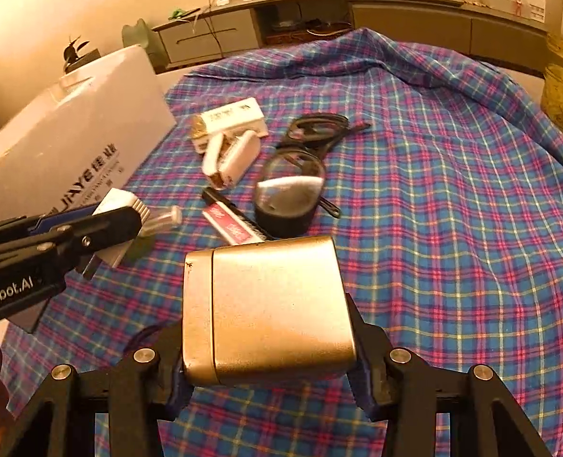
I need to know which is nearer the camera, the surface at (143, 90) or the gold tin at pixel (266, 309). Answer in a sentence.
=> Depth-wise, of the surface at (143, 90) and the gold tin at pixel (266, 309), the nearer is the gold tin at pixel (266, 309).
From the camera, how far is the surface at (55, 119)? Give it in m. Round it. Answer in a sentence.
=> The range from the camera to the surface at (55, 119) is 0.19 m.
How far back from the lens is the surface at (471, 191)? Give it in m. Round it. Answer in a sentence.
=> Along the camera's viewing axis, the surface at (471, 191) is 0.19 m out.
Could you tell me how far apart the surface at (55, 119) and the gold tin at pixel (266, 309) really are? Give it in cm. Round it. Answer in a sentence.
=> The Euclidean distance from the surface at (55, 119) to the gold tin at pixel (266, 309) measures 24 cm.
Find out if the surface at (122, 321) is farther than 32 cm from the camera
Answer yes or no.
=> no
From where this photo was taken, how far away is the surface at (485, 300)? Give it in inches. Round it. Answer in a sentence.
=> Along the camera's viewing axis, the surface at (485, 300) is 6 in out.
